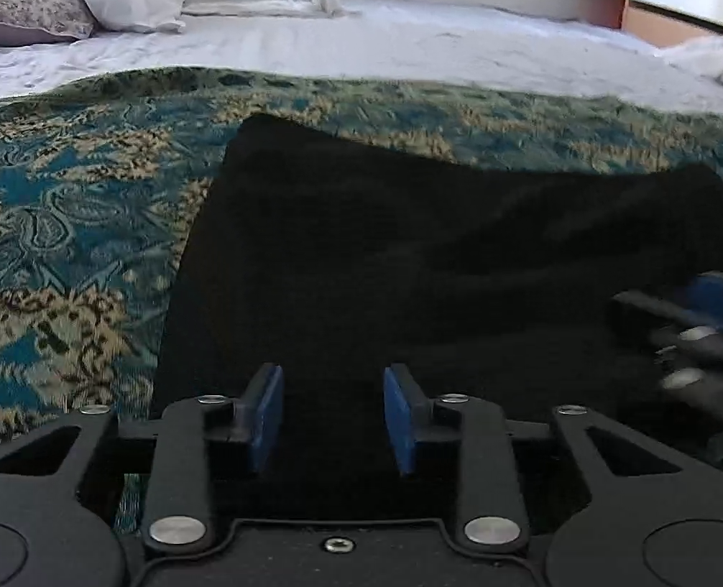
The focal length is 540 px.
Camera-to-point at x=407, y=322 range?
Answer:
About 20.8 cm
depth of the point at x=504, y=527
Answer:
About 6.4 cm
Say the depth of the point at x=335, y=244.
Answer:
About 24.9 cm
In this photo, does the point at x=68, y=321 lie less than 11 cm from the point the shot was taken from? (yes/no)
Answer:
No
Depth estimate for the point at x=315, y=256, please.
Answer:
About 23.8 cm
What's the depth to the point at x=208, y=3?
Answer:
About 113.1 cm
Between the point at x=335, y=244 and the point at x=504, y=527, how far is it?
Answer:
About 19.5 cm
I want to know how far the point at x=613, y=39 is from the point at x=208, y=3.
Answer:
About 107.1 cm
